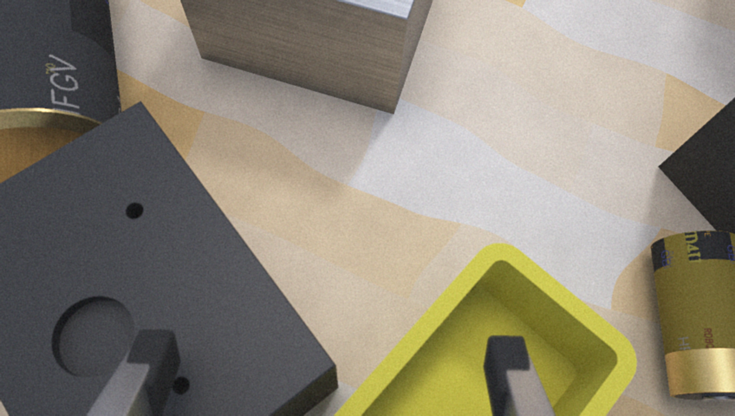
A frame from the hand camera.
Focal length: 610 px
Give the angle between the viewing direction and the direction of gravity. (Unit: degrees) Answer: 22
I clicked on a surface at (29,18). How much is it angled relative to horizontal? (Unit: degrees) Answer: 22
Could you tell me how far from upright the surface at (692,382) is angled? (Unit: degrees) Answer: 31
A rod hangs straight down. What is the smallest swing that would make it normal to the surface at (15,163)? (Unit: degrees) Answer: 90
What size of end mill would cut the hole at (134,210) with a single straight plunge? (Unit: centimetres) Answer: 0.6
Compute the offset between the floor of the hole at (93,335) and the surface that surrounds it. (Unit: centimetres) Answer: 0.5
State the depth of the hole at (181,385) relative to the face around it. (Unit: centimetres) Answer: 0.8
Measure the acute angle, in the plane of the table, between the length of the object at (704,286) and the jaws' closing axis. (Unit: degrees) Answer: 88
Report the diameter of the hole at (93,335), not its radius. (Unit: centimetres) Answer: 2.4
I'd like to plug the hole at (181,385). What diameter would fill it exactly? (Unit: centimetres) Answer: 0.5
